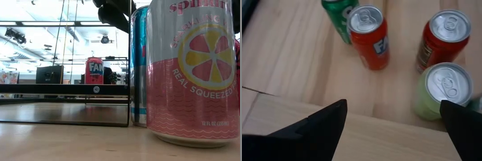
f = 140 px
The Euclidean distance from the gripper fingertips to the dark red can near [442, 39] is 130 millimeters.
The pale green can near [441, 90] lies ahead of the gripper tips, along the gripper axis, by 59 millimeters.
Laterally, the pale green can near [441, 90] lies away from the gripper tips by 59 millimeters to the right.
